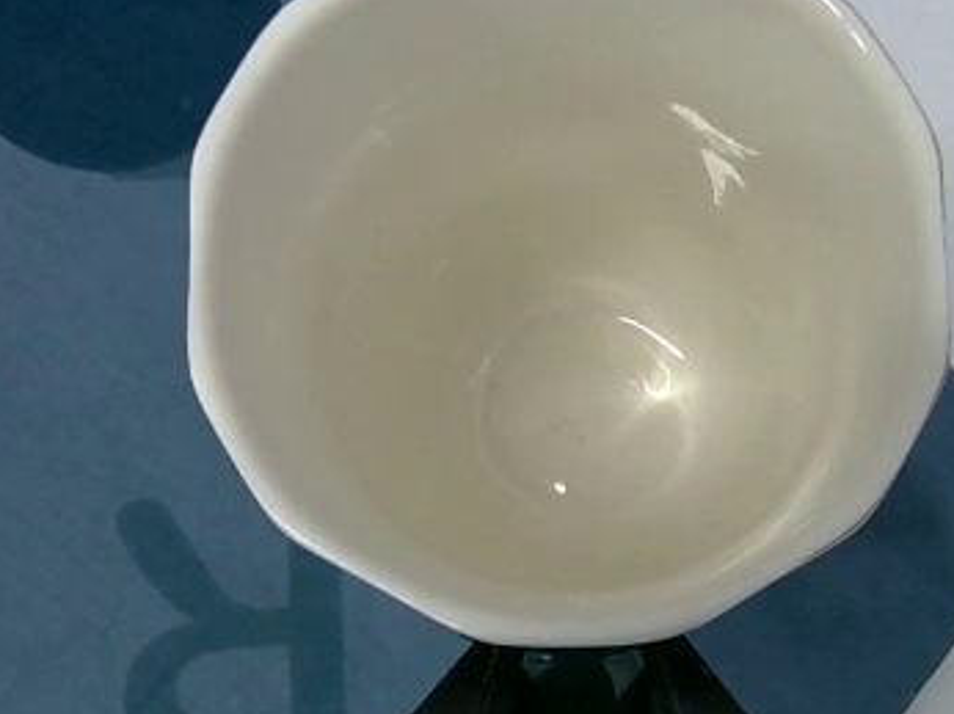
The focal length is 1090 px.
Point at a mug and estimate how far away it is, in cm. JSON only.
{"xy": [569, 334], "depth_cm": 14.7}
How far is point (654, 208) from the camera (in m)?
0.14
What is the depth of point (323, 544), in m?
0.11
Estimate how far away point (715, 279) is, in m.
0.14
